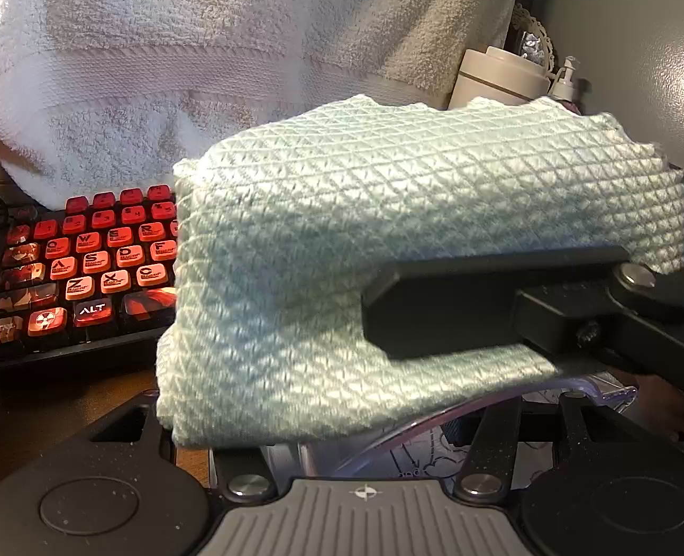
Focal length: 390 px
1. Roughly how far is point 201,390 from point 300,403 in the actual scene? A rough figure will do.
2 cm.
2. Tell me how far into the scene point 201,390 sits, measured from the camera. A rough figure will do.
7 cm.
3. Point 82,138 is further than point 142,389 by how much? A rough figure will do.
7 cm.
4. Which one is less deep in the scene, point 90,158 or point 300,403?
Point 300,403.
